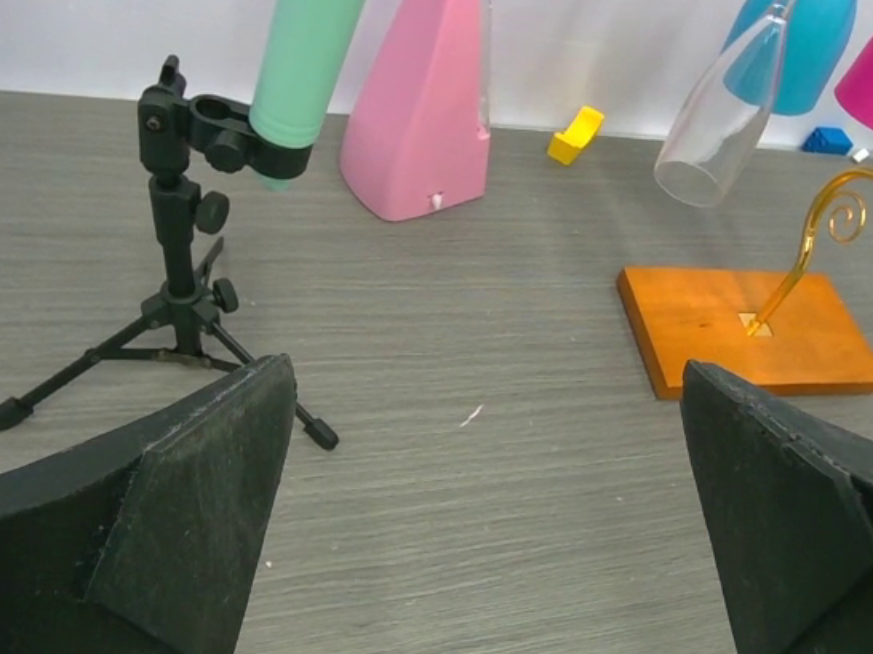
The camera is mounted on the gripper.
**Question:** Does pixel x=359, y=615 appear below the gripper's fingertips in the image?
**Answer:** yes

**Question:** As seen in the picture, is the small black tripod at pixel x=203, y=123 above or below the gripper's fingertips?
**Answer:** above

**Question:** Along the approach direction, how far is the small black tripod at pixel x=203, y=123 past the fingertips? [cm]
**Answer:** approx. 16.9 cm

